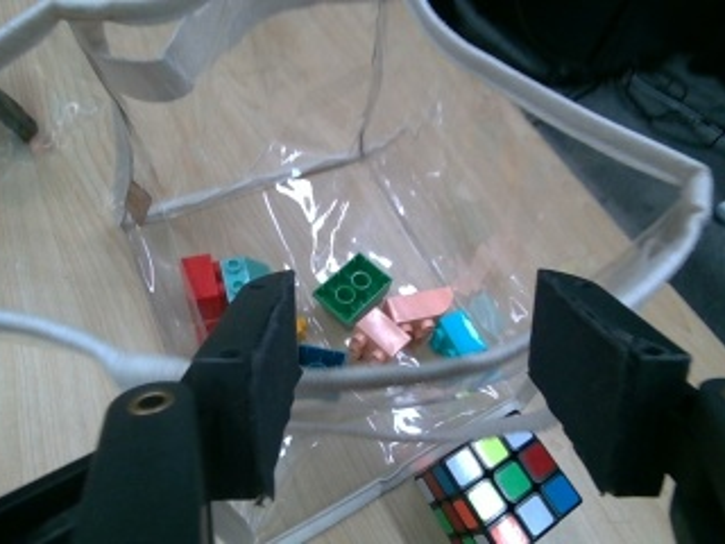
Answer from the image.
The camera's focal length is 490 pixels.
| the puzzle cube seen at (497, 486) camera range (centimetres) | 24.8 |
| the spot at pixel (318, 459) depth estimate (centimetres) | 29.4 |
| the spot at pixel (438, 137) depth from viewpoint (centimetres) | 45.7 |
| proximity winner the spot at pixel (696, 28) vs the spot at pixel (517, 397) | spot at pixel (517, 397) |
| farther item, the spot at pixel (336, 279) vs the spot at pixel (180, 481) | spot at pixel (336, 279) |
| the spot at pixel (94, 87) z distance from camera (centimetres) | 42.1 |
